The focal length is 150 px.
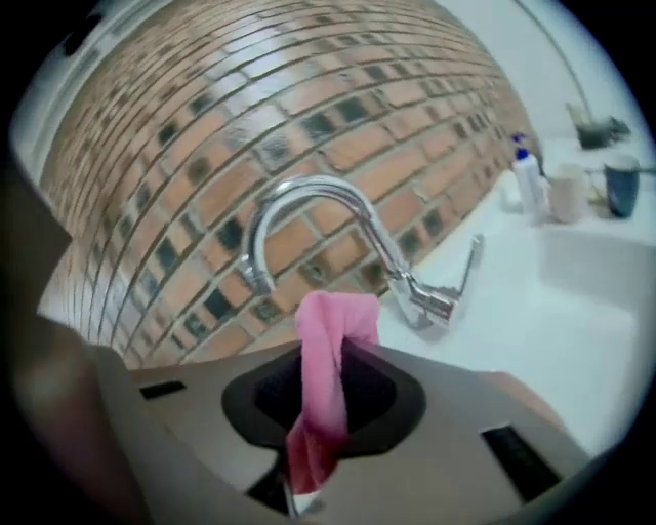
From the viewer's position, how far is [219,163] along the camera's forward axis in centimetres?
18.0

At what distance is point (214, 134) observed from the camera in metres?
0.168

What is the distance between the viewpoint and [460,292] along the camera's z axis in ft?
0.418

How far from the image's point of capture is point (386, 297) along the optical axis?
0.258 m

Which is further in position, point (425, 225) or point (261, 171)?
point (425, 225)

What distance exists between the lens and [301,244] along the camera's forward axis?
0.736 feet

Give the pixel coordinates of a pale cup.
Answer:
(567, 195)

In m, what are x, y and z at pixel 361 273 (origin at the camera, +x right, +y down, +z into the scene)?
(0.055, 0.021, 0.249)

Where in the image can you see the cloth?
(332, 334)

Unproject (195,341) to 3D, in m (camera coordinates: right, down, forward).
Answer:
(-0.253, 0.156, 0.221)

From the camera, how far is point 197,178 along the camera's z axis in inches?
7.00

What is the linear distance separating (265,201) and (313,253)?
0.383ft

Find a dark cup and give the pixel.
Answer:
(619, 186)

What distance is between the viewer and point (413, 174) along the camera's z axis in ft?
0.755

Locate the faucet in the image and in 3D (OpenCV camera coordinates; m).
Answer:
[381,242], at (0.060, -0.020, 0.165)

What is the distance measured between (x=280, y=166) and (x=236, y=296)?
0.209 metres

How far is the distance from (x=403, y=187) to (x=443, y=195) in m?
0.099

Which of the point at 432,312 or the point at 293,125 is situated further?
the point at 293,125

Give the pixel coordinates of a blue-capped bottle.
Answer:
(526, 179)

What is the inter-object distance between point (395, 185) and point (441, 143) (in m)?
0.164

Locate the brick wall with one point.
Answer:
(205, 132)

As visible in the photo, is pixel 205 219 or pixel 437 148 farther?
pixel 437 148

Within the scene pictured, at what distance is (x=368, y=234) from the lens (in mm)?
164
